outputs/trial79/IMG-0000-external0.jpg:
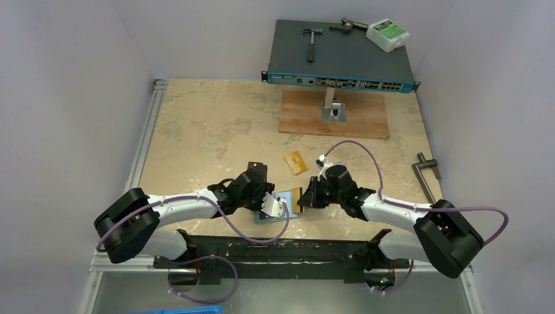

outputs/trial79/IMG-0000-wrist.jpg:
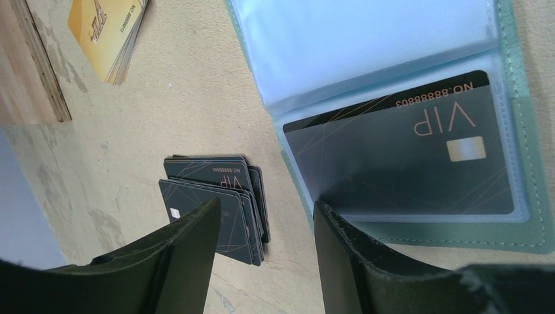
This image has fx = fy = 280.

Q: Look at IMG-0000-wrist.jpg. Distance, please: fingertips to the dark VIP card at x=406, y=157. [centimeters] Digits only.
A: 7.2
